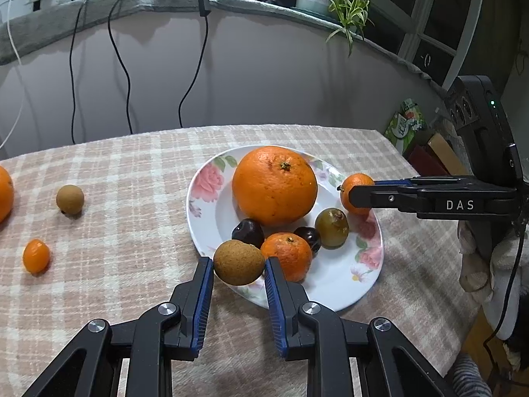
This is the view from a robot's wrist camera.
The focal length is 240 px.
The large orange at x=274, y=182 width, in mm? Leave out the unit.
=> 67
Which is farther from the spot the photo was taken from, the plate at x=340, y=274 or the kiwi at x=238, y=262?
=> plate
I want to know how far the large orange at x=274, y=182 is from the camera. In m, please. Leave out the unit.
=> 0.174
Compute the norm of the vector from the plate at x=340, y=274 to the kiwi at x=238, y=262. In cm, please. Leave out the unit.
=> 10.7
